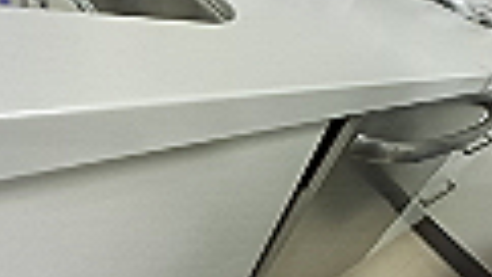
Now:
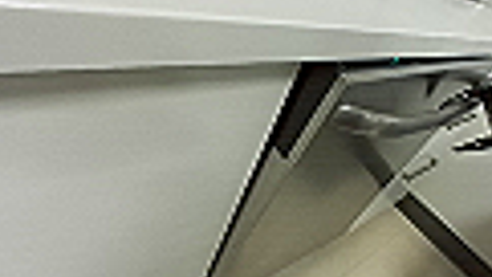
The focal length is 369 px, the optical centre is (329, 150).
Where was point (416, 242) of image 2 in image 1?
[434, 266]
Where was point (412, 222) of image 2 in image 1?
[431, 246]
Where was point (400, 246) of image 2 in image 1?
[418, 270]
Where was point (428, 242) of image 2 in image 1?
[447, 266]
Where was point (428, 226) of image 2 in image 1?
[447, 249]
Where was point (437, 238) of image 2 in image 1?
[455, 262]
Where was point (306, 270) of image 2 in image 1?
out of view
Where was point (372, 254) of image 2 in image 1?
out of view
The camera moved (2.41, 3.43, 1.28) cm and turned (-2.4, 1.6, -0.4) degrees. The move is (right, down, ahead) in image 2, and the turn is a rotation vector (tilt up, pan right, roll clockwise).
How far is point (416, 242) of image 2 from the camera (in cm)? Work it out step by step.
Same point in image 1: (434, 266)
Lens distortion: small
With the camera's turn undone = (434, 266) rotated by (2.4, -1.6, 0.4) degrees = (421, 249)
Shift in y = 249 - 242 = 7 px, too small to triangulate
Depth ~ 157.3 cm
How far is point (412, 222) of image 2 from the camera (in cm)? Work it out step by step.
Same point in image 1: (431, 246)
Lens distortion: small
With the camera's turn undone = (431, 246) rotated by (2.4, -1.6, 0.4) degrees = (418, 230)
Shift in y = 230 - 222 = 8 px, too small to triangulate
Depth ~ 164.5 cm
